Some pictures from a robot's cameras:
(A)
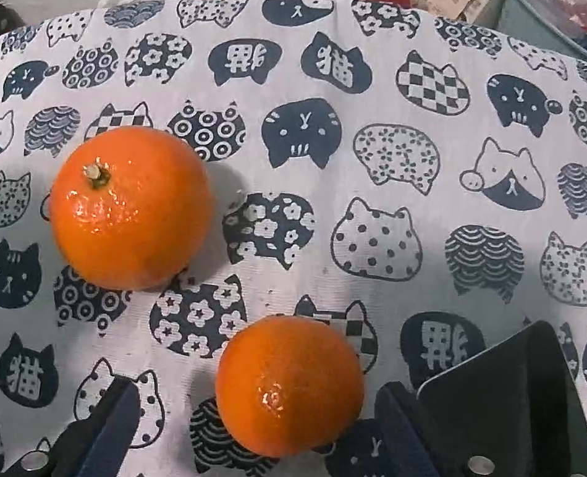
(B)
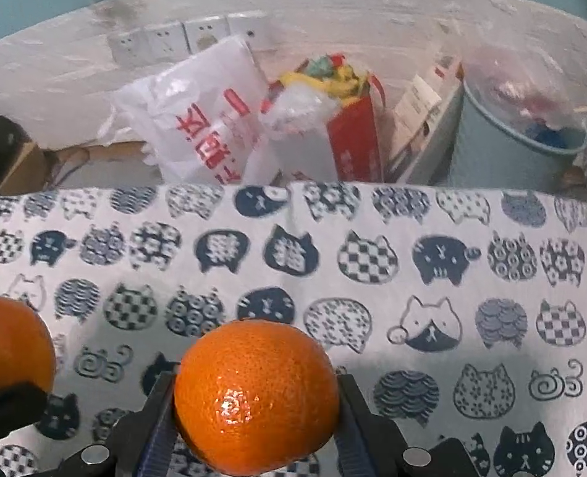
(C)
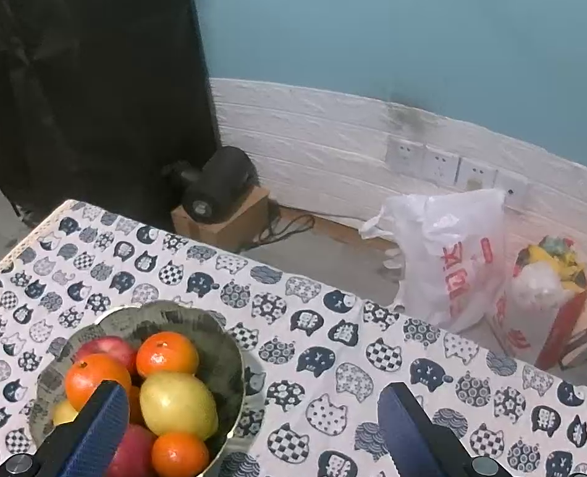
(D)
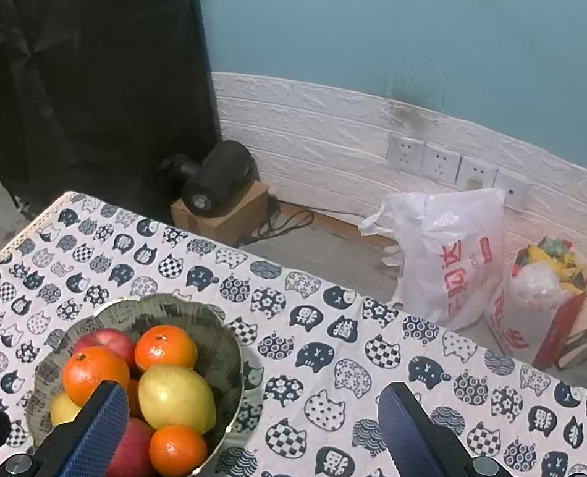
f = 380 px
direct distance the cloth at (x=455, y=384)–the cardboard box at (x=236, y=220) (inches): 30.3
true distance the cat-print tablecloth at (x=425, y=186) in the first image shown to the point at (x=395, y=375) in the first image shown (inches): 3.4
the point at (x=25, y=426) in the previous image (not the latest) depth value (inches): 12.7
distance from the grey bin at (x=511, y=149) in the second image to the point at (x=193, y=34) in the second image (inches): 23.7
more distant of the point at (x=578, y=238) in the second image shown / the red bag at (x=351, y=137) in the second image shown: red bag at (x=351, y=137) in the second image shown
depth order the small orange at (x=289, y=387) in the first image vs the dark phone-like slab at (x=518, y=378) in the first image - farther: dark phone-like slab
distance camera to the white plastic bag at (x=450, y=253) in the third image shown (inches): 29.0
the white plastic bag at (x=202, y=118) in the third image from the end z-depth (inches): 25.4
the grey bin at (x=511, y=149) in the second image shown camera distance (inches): 19.8
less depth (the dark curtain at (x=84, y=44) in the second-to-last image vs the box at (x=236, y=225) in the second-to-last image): dark curtain
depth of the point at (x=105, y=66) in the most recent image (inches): 26.6
